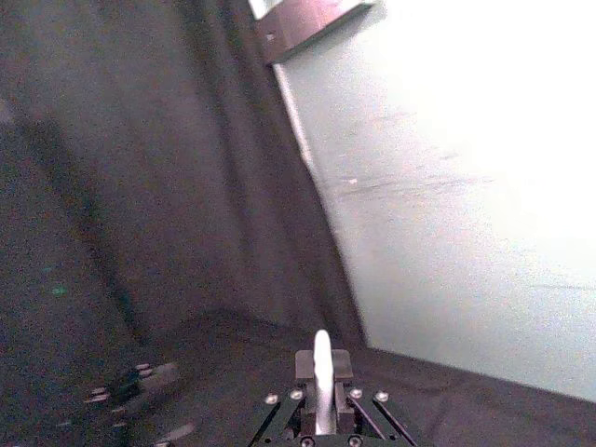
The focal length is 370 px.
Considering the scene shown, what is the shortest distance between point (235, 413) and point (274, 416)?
1.344ft

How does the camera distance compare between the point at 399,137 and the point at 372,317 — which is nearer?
the point at 399,137

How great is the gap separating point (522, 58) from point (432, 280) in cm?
43.2

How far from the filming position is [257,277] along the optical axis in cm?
86.9

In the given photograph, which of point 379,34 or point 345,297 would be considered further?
point 345,297

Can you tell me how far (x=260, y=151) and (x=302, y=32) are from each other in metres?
0.257

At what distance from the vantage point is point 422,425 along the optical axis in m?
0.363

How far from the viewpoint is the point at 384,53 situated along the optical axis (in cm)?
64.7

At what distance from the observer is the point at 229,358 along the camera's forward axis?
604mm

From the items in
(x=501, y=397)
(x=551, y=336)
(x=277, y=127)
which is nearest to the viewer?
(x=501, y=397)

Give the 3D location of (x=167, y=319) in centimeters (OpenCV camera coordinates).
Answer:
(-28.2, 20.7, 78.9)

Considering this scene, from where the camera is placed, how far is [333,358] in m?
0.147

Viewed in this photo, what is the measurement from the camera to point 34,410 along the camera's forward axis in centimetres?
64.3

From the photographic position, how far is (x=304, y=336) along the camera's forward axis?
1.944ft

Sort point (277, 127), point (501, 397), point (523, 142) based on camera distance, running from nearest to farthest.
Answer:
point (501, 397)
point (523, 142)
point (277, 127)

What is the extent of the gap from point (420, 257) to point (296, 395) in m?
0.685

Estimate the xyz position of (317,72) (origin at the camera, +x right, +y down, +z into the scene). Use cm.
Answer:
(4.0, -31.4, 75.5)

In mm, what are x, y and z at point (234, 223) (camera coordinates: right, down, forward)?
(-144, -2, 836)

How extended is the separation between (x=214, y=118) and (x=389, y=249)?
1.556ft

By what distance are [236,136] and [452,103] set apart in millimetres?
439

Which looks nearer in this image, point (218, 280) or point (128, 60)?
point (128, 60)

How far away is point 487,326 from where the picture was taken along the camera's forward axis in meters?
0.714

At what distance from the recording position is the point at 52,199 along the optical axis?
653 millimetres
